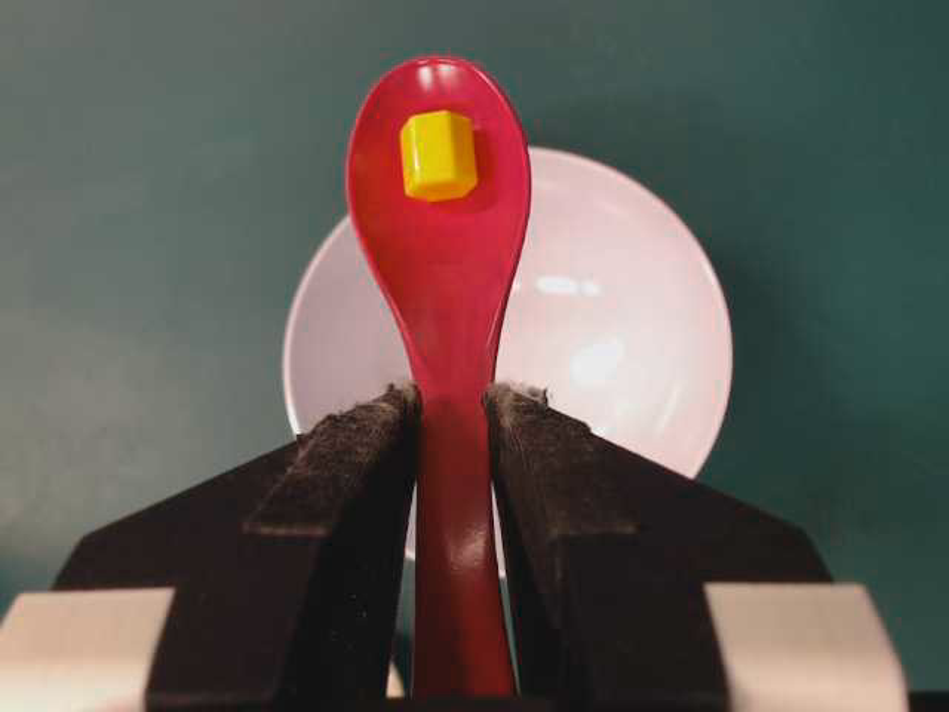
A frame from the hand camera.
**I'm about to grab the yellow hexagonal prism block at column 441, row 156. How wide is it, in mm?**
12mm

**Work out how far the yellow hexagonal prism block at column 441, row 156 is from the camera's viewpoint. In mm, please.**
153mm

